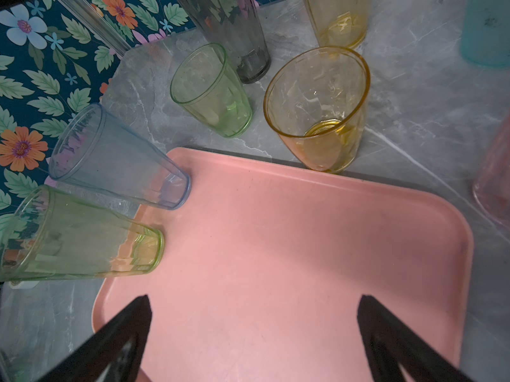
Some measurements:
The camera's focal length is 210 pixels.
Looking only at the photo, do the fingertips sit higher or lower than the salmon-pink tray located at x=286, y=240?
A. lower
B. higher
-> A.
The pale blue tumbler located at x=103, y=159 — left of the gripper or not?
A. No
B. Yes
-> B.
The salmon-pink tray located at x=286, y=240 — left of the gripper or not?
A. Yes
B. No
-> B.
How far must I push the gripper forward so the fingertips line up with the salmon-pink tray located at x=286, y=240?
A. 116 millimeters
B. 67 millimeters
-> A.
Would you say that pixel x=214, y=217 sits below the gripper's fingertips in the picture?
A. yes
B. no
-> B.
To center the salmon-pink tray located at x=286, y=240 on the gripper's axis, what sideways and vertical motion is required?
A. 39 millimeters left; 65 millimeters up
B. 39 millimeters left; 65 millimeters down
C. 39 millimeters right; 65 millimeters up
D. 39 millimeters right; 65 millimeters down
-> D.
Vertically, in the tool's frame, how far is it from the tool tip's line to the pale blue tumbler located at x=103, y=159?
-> 14 millimeters up.
